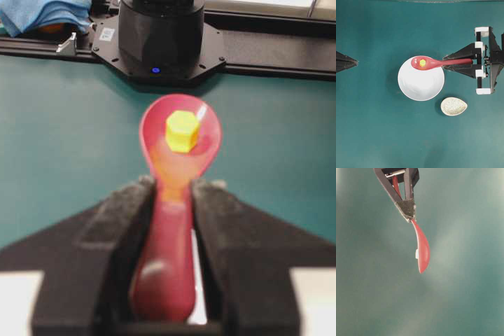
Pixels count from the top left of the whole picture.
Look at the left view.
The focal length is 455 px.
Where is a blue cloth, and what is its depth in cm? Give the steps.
Position in the image: (40, 12)
Endpoints: (0, 18), (88, 18)
Span in pixels = 88 - 0 = 88 px
Real span ≈ 13.7 cm
Depth = focal length * real span / span in pixels = 455 * 13.7 / 88 = 70.8 cm
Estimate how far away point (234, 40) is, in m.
0.785
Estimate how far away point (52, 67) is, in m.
0.674
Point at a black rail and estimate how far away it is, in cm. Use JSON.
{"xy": [295, 52], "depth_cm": 77.5}
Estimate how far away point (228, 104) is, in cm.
65.2
